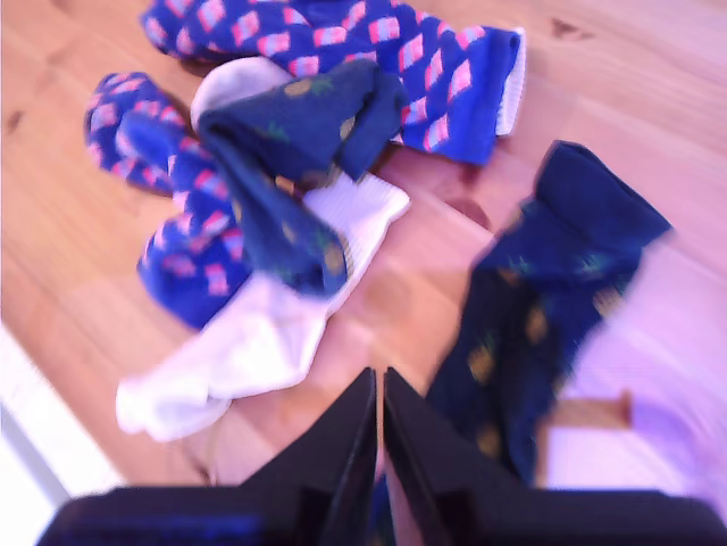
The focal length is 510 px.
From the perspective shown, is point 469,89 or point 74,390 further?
point 74,390

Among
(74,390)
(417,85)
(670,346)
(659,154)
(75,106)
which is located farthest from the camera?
(75,106)

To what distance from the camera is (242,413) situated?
33.2 centimetres

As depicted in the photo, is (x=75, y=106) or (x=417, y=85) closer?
(x=417, y=85)

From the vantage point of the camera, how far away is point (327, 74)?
0.291 m

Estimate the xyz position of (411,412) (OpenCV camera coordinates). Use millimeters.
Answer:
(8, 27, 104)

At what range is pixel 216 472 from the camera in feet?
1.073

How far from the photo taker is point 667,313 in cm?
27.6

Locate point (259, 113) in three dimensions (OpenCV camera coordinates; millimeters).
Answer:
(-63, -92, 291)

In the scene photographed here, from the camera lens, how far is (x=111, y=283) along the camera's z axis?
38.6 cm

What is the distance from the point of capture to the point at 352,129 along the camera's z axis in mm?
302

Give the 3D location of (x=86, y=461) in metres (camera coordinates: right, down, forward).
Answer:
(-0.197, 0.128, 0.357)

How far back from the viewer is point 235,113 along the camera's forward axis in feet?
0.961

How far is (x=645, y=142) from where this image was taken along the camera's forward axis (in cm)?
30.2

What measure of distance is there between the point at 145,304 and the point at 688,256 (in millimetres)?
349

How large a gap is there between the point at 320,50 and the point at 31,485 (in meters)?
0.350

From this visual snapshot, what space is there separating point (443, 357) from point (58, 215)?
333 mm

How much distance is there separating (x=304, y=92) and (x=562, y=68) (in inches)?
6.52

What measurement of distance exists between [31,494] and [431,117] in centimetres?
36.4

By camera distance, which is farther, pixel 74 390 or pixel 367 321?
pixel 74 390

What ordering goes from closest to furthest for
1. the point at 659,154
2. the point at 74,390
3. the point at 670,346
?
the point at 670,346 < the point at 659,154 < the point at 74,390

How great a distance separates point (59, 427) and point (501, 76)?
379 millimetres

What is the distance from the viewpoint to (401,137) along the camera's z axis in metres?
0.329
